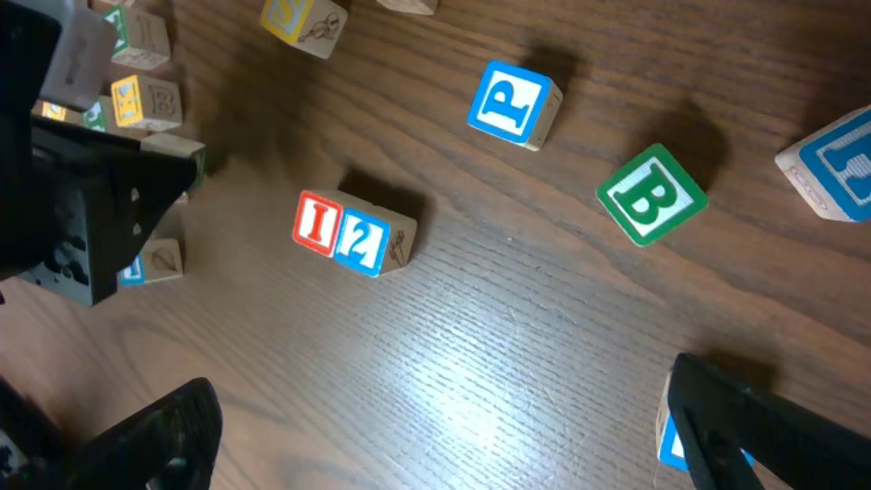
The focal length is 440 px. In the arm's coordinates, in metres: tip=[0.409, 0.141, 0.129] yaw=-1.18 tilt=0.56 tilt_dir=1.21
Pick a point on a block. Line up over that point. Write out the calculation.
Block: pixel (651, 196)
Where the gripper would land: (548, 298)
Gap right in the picture ≈ 0.044 m
Gap up in the picture ≈ 0.048 m
Picture right, in the arm's axes = (cos(yaw), sin(yaw)) = (cos(-1.18), sin(-1.18)) = (0.381, -0.925)
Picture up, in the arm's axes = (-sin(yaw), cos(yaw)) = (0.925, 0.381)
Move = gap right × picture right + gap up × picture up = 0.044 × (0.381, -0.925) + 0.048 × (0.925, 0.381) = (0.061, -0.022) m
New position = tip + move = (0.409, 0.141) + (0.061, -0.022) = (0.470, 0.119) m
Distance to move = √(0.061² + (-0.022)²) = 0.065 m
Lined up before the move (within 0.02 m)? 0.065 ≥ 0.02, so no
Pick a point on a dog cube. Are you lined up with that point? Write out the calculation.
Dog cube: pixel (146, 97)
Where the gripper would land: (548, 298)
Gap right in the picture ≈ -0.265 m
Gap up in the picture ≈ 0.121 m
Picture right, in the arm's axes = (cos(yaw), sin(yaw)) = (cos(-1.18), sin(-1.18)) = (0.381, -0.925)
Picture up, in the arm's axes = (-sin(yaw), cos(yaw)) = (0.925, 0.381)
Move = gap right × picture right + gap up × picture up = -0.265 × (0.381, -0.925) + 0.121 × (0.925, 0.381) = (0.011, 0.291) m
New position = tip + move = (0.409, 0.141) + (0.011, 0.291) = (0.420, 0.432) m
Distance to move = √(0.011² + 0.291²) = 0.291 m
Lined up (within 0.02 m)? 0.291 ≥ 0.02, so no
